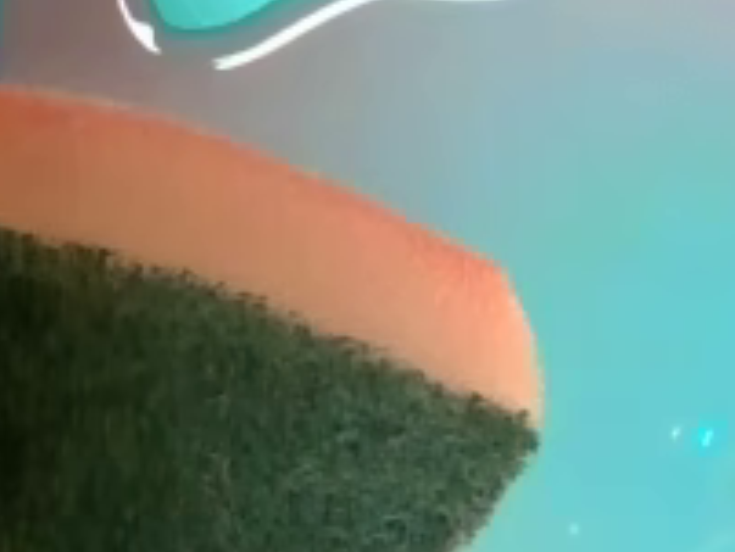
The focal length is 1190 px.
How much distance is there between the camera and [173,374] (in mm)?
79

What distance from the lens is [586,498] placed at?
0.25 metres

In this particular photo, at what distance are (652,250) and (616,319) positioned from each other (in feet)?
0.05

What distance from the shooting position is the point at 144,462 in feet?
0.26

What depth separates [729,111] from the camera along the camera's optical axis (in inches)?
9.09

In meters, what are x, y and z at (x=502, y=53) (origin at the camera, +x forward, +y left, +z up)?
(0.219, -0.022, 0.039)

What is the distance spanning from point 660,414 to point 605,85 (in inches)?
2.56

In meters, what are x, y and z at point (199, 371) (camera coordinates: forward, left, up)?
(0.079, 0.011, -0.006)

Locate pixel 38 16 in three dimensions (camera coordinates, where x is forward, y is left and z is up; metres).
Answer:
(0.198, 0.056, 0.045)

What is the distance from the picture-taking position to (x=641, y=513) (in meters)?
0.25

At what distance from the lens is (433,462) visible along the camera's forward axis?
0.283 feet

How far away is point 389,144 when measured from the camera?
21.9 centimetres

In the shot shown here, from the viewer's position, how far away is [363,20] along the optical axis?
21.1cm

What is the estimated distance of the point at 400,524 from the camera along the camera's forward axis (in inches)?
3.42
